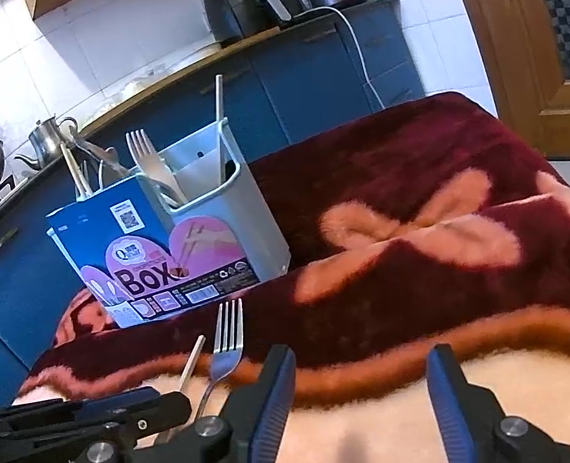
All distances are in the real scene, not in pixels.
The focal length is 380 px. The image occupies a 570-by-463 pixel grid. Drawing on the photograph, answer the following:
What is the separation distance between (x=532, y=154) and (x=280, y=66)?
2.828 ft

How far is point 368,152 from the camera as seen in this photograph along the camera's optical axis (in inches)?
15.52

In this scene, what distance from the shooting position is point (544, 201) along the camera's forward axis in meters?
0.193

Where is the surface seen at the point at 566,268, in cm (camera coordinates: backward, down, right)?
(-14.5, 1.6, 13.3)

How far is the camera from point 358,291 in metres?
0.212

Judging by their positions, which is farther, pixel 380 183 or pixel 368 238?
pixel 380 183

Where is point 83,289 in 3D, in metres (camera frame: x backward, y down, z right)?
(-0.499, 0.077, -0.297)

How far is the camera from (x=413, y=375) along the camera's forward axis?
14.8cm

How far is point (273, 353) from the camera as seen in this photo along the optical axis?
0.112 meters

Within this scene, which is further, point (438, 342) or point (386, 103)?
point (386, 103)

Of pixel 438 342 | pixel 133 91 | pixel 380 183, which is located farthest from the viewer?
pixel 133 91

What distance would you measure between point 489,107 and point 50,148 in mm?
1551

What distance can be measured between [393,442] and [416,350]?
0.046 m

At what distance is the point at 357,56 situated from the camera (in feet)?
3.870

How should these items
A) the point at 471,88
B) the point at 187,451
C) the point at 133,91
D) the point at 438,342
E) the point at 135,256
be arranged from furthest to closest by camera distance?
the point at 471,88 > the point at 133,91 > the point at 135,256 > the point at 438,342 > the point at 187,451

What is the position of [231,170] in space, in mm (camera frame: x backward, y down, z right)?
(-295, -48, -43)

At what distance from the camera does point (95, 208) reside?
0.260m

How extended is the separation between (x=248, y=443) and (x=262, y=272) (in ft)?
0.689

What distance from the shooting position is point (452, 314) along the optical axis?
163 mm

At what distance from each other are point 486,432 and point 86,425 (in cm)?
14.2

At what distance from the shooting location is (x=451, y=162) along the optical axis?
0.287 meters

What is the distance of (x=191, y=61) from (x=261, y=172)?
762mm

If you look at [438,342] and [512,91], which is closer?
[438,342]
